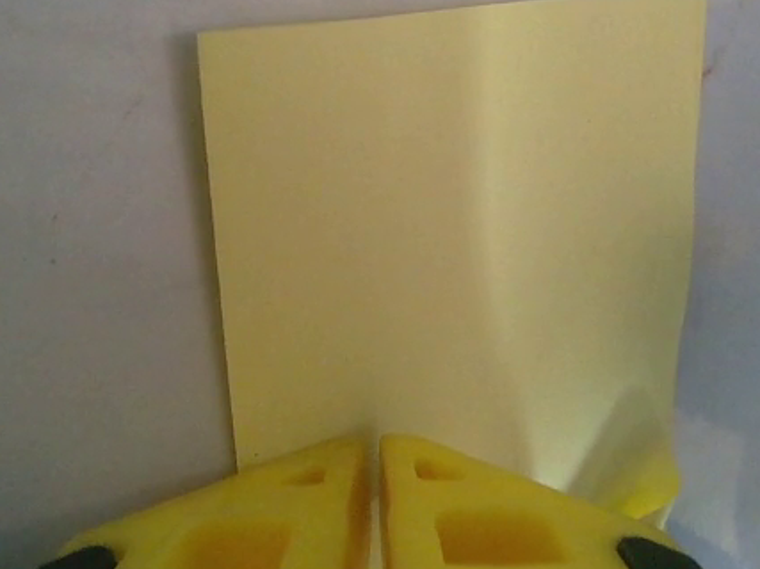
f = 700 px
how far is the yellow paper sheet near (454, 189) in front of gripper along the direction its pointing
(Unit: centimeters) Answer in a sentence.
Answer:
The approach depth from the fingertips to the yellow paper sheet near (454, 189) is about 1.6 centimeters.
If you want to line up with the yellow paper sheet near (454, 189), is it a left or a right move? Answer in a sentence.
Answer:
To bring the tool in line with the yellow paper sheet near (454, 189), nudge it right.
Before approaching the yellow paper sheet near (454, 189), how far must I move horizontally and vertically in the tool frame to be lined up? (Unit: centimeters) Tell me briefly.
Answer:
It's 1.2 centimeters to the right and 3.4 centimeters up.
